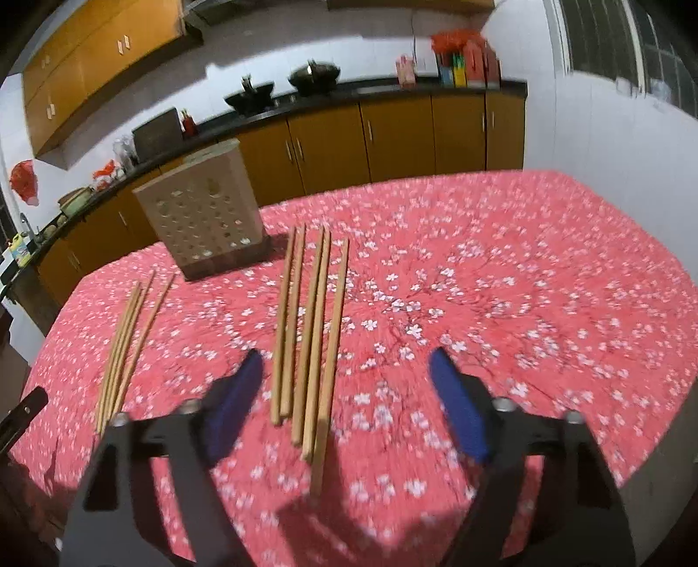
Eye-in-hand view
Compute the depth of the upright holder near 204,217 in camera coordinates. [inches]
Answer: 10.7 inches
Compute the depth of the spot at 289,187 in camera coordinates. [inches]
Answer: 54.9 inches
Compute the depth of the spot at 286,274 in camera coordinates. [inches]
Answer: 11.1 inches
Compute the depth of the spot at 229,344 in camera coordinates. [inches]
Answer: 8.9 inches
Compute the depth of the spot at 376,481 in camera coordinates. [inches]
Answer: 5.0 inches
